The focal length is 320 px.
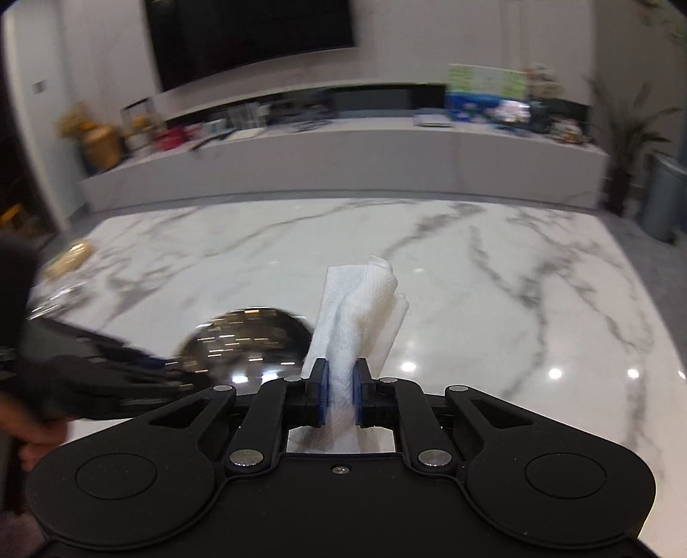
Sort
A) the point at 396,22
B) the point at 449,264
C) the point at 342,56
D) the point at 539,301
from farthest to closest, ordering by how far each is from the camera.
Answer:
the point at 342,56 > the point at 396,22 > the point at 449,264 > the point at 539,301

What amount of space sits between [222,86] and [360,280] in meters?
1.85

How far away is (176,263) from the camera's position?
467 millimetres

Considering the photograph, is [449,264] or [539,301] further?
[449,264]

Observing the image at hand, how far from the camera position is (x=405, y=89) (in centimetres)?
134.5

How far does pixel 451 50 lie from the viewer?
1.12 meters

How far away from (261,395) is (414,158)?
1409mm

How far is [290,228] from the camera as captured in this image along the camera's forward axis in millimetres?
496

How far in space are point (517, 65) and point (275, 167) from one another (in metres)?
1.31

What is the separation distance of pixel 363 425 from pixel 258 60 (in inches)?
67.29

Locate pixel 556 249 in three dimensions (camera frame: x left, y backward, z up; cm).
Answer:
(-31.1, -38.9, 5.9)

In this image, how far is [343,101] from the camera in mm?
1454

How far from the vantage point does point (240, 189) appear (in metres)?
1.59

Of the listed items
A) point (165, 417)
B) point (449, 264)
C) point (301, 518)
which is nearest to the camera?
point (301, 518)

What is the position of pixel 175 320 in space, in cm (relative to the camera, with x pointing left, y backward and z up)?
(21.0, -36.8, -3.9)

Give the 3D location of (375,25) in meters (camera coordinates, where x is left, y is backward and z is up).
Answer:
(-0.152, -1.115, 1.226)

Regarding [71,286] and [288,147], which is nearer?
[71,286]

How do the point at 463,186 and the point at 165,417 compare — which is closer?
the point at 165,417

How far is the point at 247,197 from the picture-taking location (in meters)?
1.61

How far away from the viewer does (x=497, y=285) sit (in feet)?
1.15

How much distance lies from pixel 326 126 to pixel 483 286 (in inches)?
51.18

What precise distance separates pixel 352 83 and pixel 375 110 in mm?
192

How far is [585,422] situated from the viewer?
0.21 m
